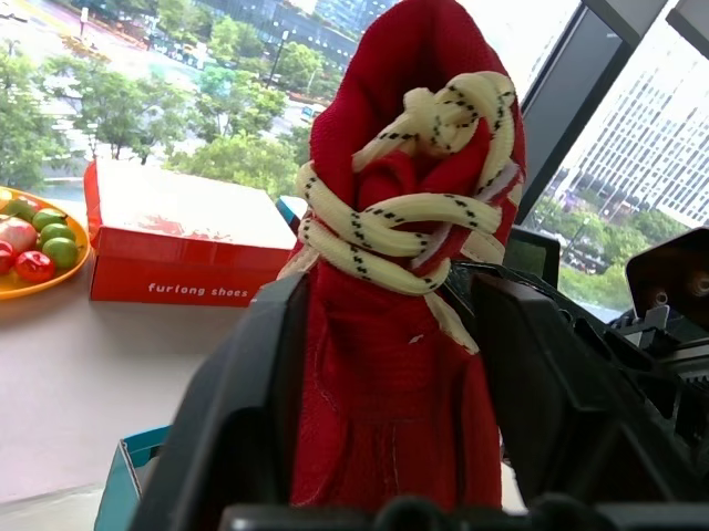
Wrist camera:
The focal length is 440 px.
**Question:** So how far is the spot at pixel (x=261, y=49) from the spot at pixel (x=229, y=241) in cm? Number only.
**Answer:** 54.3

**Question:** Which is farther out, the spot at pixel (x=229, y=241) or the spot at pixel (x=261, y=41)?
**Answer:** spot at pixel (x=261, y=41)

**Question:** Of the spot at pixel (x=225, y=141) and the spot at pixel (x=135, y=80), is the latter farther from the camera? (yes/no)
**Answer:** No

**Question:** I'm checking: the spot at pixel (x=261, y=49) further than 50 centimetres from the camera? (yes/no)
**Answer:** Yes

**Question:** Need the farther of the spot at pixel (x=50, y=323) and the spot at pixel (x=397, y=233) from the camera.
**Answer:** spot at pixel (x=50, y=323)

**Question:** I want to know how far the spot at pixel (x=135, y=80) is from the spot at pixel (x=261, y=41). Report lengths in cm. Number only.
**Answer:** 24.9

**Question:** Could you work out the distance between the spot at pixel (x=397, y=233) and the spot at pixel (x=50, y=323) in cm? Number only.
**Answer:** 43.5

